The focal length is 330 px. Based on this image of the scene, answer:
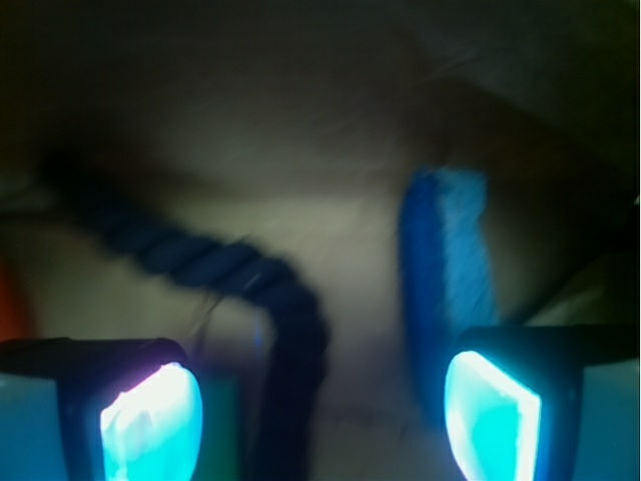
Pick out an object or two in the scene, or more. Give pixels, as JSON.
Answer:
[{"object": "blue sponge", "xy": [445, 251]}, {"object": "dark navy rope", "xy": [291, 311]}]

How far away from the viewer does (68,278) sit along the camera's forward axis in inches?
4.26

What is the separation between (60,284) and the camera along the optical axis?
0.354 feet

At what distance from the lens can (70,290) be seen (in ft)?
0.354
